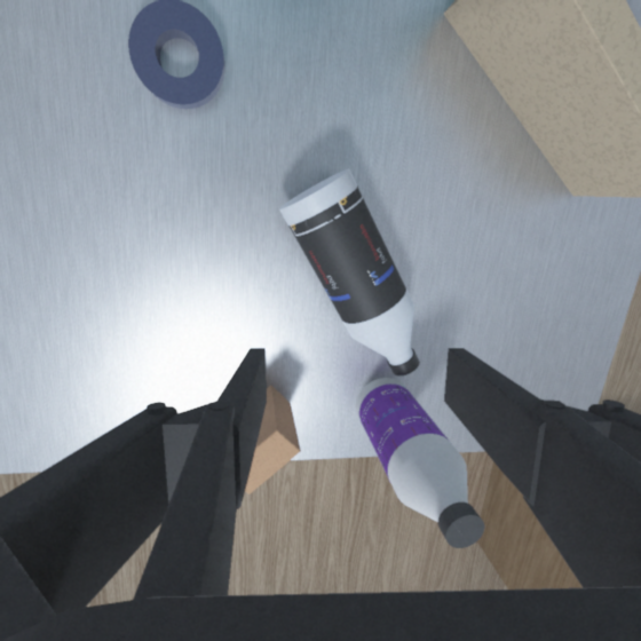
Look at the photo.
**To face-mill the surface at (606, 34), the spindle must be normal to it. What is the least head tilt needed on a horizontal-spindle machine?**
90°

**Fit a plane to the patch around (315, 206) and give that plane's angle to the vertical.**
73°

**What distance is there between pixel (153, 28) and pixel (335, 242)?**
20.9 centimetres

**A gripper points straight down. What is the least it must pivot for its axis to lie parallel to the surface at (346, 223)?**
80°

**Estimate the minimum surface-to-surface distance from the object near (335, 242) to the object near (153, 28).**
10.2 centimetres

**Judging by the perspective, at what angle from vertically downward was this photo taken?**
21°

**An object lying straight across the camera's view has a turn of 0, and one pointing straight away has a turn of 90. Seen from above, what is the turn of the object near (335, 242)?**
61°

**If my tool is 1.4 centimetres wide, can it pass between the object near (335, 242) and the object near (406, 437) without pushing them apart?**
Yes

